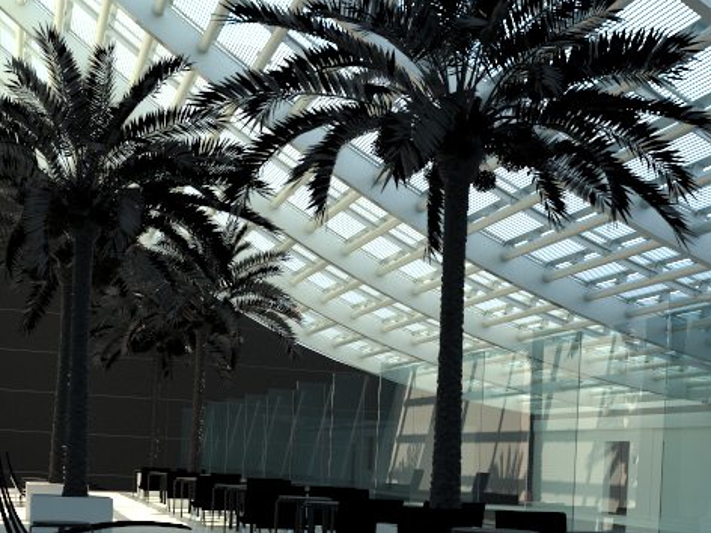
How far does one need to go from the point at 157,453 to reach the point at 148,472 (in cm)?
419

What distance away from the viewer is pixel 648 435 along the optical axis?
11179 millimetres

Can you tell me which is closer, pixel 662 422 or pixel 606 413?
pixel 662 422

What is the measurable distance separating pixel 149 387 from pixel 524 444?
29603 millimetres

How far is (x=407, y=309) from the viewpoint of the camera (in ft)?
116

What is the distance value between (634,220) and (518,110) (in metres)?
7.50

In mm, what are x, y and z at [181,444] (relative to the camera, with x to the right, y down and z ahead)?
(-5208, 5368, 39867)

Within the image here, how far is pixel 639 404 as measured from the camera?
11426 mm

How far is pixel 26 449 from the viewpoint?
41.2 metres

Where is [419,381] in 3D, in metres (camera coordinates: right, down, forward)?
(0.87, 1.57, 18.07)

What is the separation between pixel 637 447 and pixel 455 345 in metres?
2.39

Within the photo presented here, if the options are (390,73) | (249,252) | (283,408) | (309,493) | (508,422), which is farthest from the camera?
(249,252)

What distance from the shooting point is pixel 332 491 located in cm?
1874

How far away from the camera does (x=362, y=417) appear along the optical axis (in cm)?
2092

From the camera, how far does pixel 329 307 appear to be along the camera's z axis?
3732 cm

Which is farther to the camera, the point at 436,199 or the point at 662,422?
the point at 436,199

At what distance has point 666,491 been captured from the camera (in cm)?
978

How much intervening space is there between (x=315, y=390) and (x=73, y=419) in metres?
6.73

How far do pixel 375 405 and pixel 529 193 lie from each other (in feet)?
16.6

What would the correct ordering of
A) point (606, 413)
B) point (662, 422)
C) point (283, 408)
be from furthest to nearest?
point (283, 408), point (606, 413), point (662, 422)

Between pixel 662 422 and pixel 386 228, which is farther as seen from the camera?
pixel 386 228

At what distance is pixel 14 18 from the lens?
99.3 ft

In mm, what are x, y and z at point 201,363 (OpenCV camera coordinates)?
(-3592, 2307, 31367)
